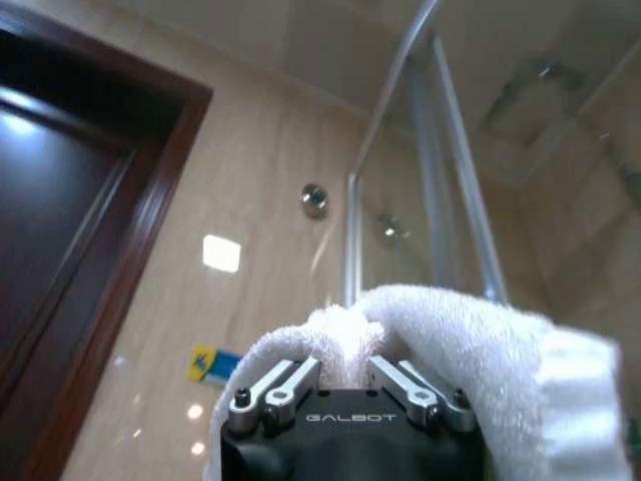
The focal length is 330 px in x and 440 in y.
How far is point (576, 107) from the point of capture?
1.23m

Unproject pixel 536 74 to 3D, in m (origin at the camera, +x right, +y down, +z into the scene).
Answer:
(0.775, -0.462, 1.171)

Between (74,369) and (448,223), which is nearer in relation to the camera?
(448,223)

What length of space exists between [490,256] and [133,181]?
1025mm

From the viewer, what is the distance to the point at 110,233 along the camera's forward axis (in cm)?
91.3

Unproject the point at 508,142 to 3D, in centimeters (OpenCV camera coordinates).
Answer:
(75.7, -31.1, 132.0)

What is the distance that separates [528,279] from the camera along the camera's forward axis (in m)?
1.24

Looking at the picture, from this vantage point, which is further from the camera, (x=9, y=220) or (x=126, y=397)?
(x=9, y=220)

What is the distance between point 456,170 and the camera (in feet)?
1.87

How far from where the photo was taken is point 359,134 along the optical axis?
132.4 centimetres

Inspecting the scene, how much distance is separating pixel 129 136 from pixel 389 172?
0.88 meters

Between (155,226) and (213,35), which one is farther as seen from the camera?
(213,35)

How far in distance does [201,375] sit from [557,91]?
1.39 m

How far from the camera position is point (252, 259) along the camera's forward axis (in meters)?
0.90

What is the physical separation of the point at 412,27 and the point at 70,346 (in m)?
1.03

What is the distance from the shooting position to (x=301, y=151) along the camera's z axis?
117.5 centimetres

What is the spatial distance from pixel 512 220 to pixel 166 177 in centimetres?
135.2

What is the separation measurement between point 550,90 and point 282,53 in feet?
3.33

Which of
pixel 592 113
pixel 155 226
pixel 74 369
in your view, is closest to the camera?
pixel 74 369

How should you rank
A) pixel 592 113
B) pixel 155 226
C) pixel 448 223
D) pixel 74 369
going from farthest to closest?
pixel 592 113, pixel 155 226, pixel 74 369, pixel 448 223

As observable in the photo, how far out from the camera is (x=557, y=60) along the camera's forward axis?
45.06 inches

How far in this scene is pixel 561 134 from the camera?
4.318 ft

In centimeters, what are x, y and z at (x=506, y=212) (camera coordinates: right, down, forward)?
(79.7, -10.2, 140.6)
